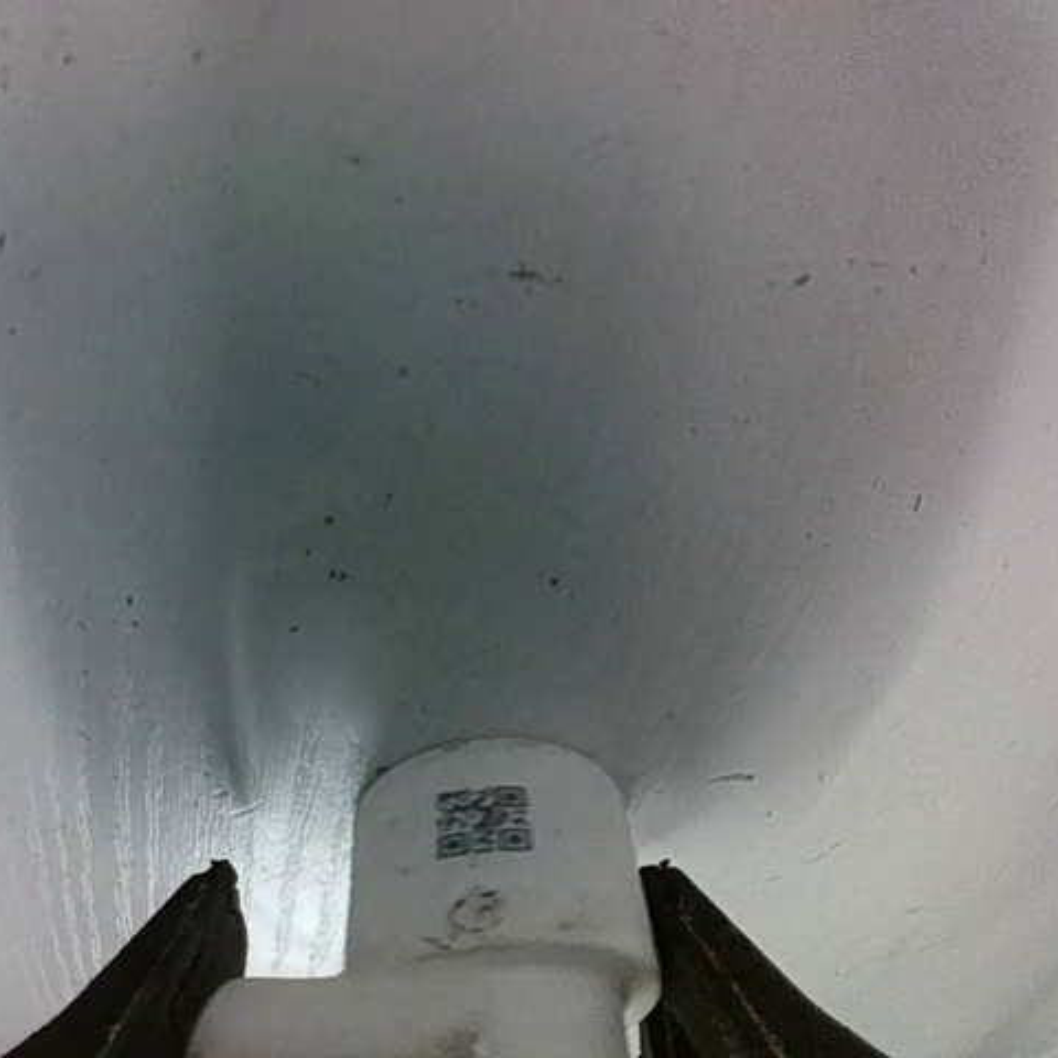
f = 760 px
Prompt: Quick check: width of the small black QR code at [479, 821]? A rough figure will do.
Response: around 1 cm

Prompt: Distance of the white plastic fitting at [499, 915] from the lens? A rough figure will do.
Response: around 7 cm

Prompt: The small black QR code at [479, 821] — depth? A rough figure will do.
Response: around 8 cm

